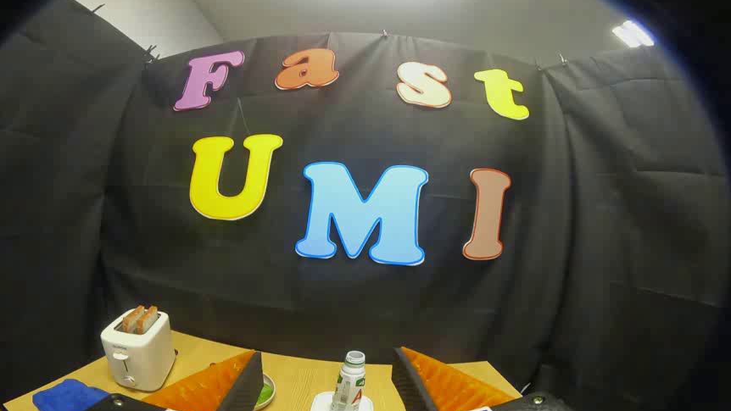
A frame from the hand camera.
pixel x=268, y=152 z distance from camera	77.7 cm
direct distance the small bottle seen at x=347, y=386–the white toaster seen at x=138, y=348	43.7 cm
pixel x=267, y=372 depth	58.0 cm
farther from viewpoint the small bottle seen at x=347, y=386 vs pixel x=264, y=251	Pixel x=264, y=251
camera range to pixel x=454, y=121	82.0 cm
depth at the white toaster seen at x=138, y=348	33.8 cm
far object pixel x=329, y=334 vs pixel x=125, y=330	Pixel x=329, y=334
